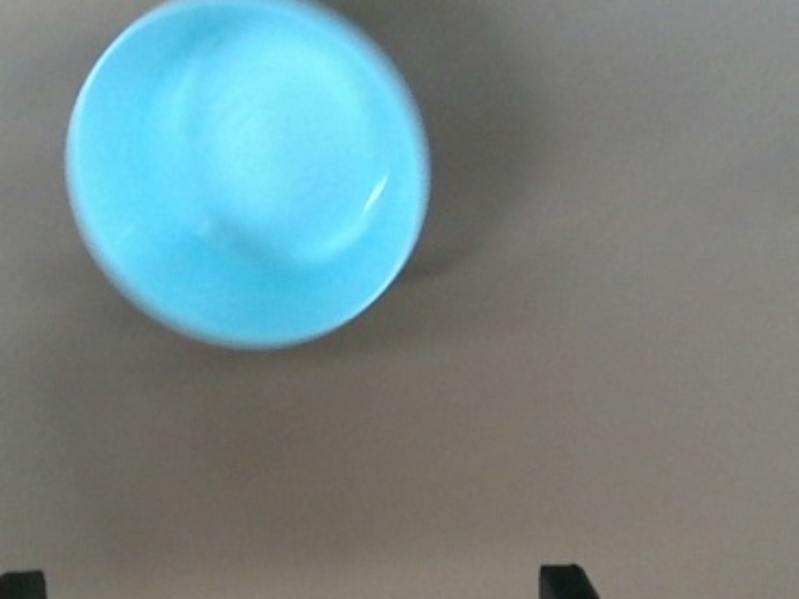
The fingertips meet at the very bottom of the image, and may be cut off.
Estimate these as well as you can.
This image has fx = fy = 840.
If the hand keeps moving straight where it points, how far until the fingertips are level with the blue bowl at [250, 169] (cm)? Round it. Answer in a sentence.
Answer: Along where the gripper points, the separation between its tips and the blue bowl is 17 cm.
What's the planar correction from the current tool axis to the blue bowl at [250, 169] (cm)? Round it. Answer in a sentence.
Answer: To line the gripper up with the blue bowl at [250, 169] in its own frame, it should move 3 cm left and 8 cm up.
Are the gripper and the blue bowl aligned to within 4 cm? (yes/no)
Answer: no
